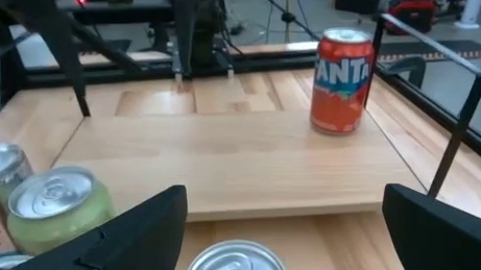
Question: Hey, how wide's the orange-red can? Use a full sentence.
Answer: To grasp the orange-red can, the gripper must open about 2.6 inches.

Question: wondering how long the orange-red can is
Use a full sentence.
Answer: The overall length of the orange-red can works out to 5.0 inches.

